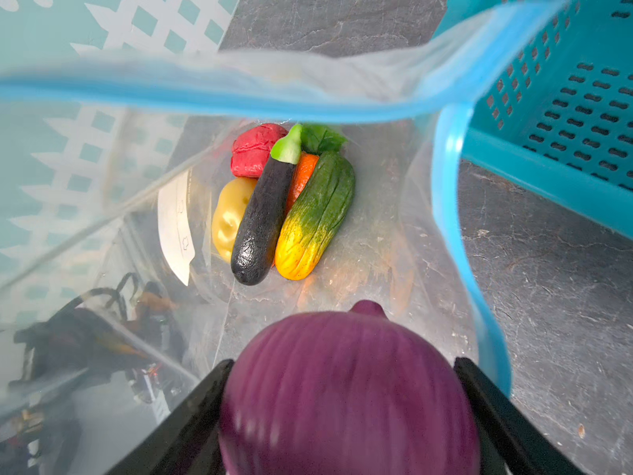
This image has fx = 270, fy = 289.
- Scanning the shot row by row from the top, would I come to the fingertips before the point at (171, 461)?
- Yes.
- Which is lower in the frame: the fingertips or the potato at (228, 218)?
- The fingertips are lower in the frame.
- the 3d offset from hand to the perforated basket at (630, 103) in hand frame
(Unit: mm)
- You'd move 189 mm right, 76 mm up and 126 mm forward.
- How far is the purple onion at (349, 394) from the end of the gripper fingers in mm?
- I'd put it at 38 mm.
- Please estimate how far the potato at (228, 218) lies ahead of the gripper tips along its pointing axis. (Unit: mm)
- 200 mm from the fingertips.
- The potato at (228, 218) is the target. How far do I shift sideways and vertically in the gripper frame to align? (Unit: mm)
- Aligning the claw with the potato at (228, 218) in the tool frame takes 123 mm left and 34 mm down.
